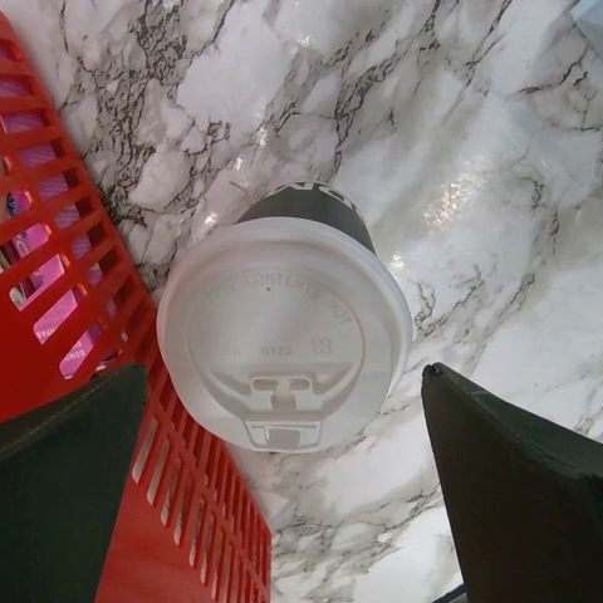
Can you tell whether the white lid is broader than 10 cm?
no
